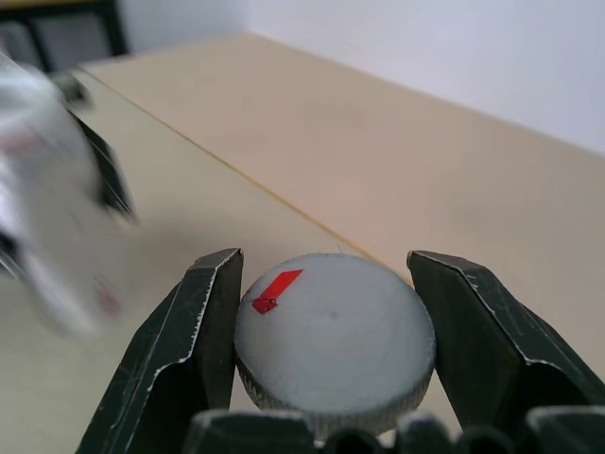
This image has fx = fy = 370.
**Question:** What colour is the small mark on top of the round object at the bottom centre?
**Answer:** Red

**Question:** How far off is the round grey lid near (332, 338) from whoever took this picture?
**Answer:** 7.9 cm

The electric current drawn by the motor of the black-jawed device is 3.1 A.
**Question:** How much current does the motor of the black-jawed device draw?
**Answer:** The motor draws 3.1 A.

**Question:** Where along the depth axis is pixel (447, 353), counting from the camera?
**Answer:** 7.7 cm

**Question:** Has pixel (383, 312) got more than 10 cm of space between it and the camera? (Y/N)
**Answer:** N

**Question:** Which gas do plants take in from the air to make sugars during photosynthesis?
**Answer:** Plants take in carbon dioxide.

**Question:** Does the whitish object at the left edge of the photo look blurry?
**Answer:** Yes, it looks blurry.

**Question:** What's the distance between pixel (358, 299) and the round grey lid near (332, 338)?
**Answer:** 1.2 cm

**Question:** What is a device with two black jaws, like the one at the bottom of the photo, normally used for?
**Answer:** It is used for grasping and holding objects.

